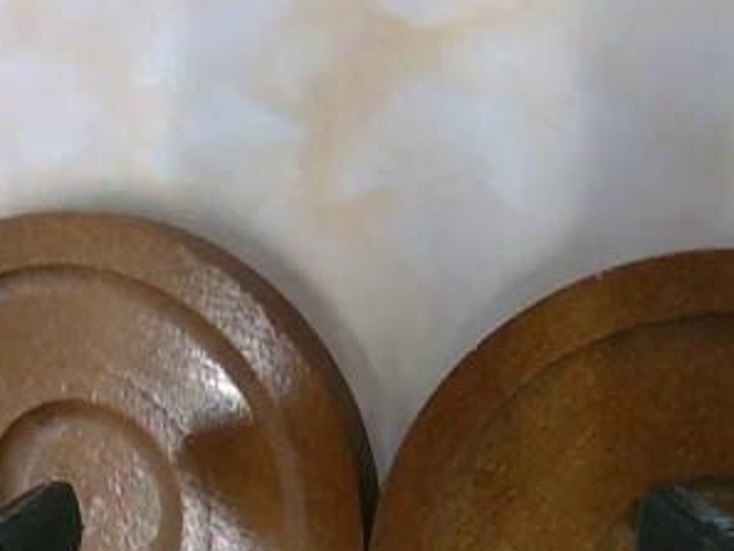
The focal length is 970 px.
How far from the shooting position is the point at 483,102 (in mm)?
158

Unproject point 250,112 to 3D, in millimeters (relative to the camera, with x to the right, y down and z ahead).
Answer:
(-20, -27, 169)

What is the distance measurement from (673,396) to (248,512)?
0.072 metres

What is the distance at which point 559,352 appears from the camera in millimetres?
146

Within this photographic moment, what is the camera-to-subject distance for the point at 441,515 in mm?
151

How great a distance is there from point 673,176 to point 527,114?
0.080 feet

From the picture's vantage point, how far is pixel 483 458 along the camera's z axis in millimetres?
150

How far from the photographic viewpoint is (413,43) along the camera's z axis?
0.161m

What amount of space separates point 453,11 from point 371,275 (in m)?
0.044

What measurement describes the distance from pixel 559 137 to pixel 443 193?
0.066ft

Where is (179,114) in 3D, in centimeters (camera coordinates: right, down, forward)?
(-3.3, -2.8, 17.3)

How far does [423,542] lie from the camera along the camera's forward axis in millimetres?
152

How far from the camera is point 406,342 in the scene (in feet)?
0.533

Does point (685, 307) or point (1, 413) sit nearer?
point (685, 307)

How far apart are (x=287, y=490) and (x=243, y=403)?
0.64 inches

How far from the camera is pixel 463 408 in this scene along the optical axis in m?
0.150

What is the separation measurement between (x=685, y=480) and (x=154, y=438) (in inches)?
3.49

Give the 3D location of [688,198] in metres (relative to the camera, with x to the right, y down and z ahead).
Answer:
(0.049, -0.011, 0.150)

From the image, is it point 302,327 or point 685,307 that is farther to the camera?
point 302,327

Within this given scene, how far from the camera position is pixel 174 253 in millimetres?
163
